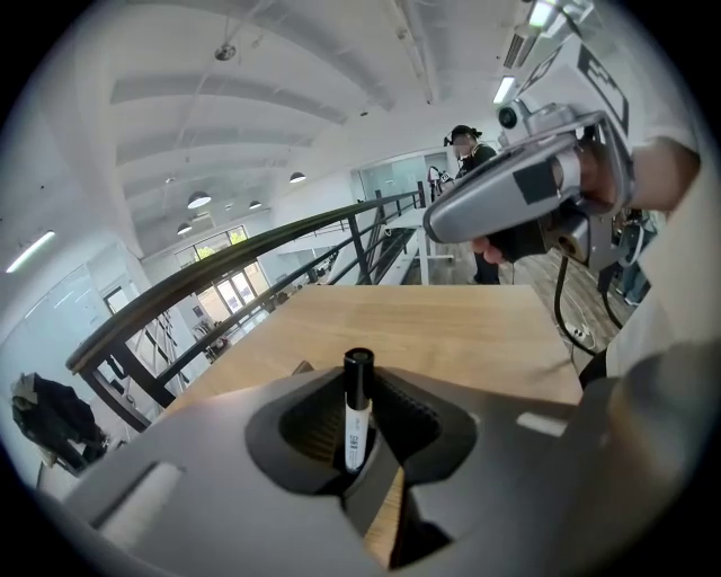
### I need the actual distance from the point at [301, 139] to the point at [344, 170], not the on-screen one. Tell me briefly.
I get 1.50 m.

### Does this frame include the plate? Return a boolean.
false

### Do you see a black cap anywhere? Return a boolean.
true

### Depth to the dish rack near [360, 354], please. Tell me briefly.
There isn't a dish rack in this view.

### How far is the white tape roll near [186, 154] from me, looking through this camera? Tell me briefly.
This image doesn't seem to have a white tape roll in it.

